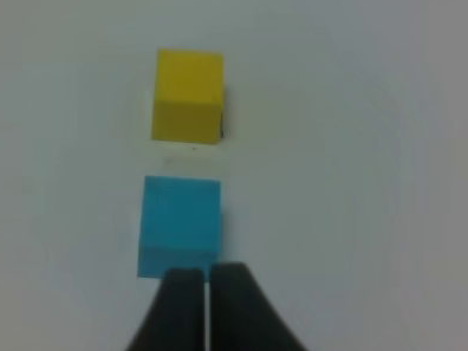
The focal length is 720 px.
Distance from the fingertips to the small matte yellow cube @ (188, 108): 288 mm.
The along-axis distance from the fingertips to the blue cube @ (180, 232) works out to 206 mm.
